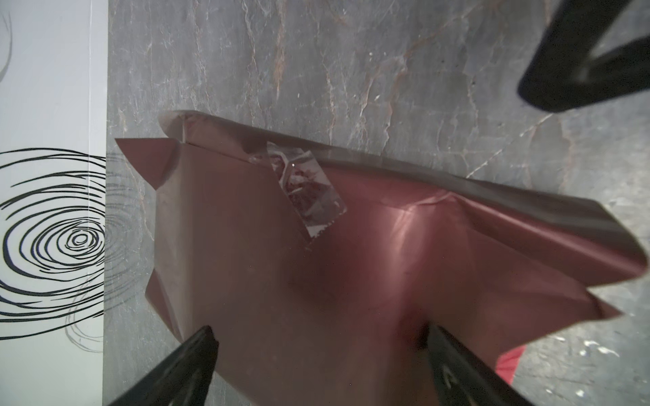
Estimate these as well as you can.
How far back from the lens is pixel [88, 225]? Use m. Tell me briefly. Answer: Roughly 0.414 m.
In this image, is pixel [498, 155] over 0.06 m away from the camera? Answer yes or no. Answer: yes
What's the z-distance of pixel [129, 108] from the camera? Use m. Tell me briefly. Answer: Estimated at 0.316 m.
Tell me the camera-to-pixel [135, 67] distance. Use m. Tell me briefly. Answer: Approximately 0.298 m.
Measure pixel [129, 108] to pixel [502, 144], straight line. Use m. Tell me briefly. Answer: I get 0.426 m.
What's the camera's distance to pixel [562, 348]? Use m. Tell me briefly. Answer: I'd estimate 0.124 m.
